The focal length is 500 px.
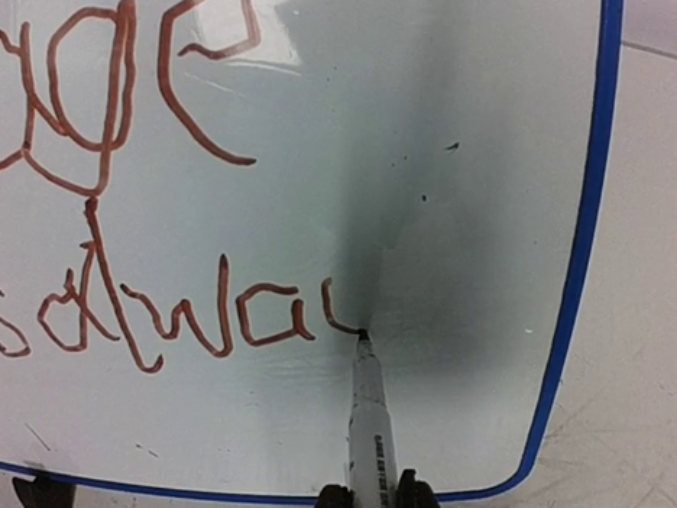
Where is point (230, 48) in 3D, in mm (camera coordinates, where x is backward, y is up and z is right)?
(-110, 49, -26)

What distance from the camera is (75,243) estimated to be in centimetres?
13.8

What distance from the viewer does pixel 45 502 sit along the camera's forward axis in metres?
0.193

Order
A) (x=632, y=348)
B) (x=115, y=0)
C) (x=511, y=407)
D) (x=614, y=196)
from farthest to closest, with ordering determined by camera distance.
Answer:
(x=614, y=196)
(x=632, y=348)
(x=511, y=407)
(x=115, y=0)

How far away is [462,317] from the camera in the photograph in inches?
5.68

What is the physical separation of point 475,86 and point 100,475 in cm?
21.8

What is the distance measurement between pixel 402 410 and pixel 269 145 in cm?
9.9

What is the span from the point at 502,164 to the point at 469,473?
127 millimetres

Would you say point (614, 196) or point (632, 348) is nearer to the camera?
point (632, 348)

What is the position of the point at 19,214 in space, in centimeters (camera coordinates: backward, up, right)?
(-13.4, 1.2, -10.0)

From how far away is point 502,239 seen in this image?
0.131m

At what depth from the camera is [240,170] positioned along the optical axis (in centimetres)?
12.5

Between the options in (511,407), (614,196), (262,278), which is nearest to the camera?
(262,278)

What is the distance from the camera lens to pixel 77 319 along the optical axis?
153 mm

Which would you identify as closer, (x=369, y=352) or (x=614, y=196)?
(x=369, y=352)

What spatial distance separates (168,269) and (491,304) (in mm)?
95

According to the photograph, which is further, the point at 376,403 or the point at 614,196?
the point at 614,196

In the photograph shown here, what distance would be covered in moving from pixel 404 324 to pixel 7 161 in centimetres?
13.0

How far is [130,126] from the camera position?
0.120 meters

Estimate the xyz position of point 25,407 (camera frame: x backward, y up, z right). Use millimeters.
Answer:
(-178, -65, -135)

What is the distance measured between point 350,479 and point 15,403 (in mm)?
166

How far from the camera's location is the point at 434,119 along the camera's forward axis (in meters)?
0.116

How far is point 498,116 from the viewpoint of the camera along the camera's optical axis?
4.51 inches
